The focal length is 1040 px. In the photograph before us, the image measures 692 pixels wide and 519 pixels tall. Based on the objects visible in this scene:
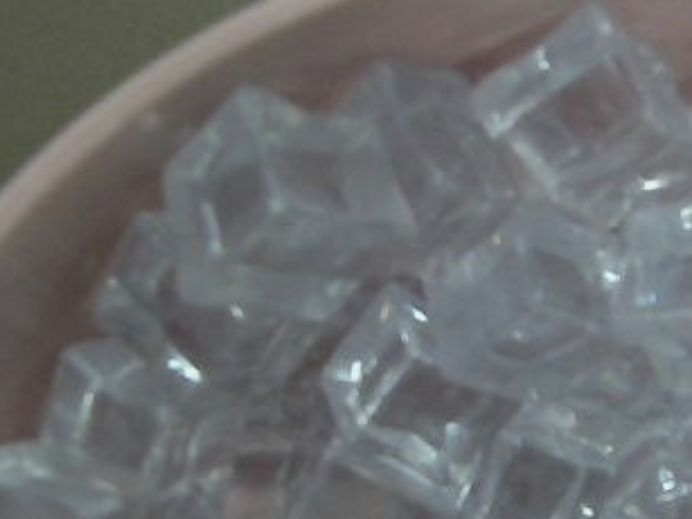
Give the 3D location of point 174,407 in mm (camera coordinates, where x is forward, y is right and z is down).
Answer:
(147, -24, 21)

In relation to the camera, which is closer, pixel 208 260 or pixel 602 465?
pixel 208 260

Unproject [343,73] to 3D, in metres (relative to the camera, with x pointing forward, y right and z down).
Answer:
(0.136, 0.000, -0.024)

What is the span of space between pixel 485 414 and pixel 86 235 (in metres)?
0.07

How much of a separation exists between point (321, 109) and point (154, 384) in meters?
0.04

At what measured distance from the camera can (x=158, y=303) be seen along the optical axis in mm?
140

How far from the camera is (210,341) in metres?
0.14

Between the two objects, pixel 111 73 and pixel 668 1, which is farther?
pixel 111 73

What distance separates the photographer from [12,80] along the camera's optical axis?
0.21 m

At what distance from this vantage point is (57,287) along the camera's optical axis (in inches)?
5.29

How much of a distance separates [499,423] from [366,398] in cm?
2.1

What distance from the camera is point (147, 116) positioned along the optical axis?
115 millimetres

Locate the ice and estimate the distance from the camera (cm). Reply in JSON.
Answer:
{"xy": [546, 414], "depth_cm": 16.1}

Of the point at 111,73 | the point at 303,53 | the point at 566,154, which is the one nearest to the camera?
the point at 303,53

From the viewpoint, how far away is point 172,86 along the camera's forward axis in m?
0.11

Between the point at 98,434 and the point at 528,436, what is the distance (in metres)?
0.07

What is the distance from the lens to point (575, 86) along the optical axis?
0.14 metres

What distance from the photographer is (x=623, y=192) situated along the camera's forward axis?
14.8 centimetres
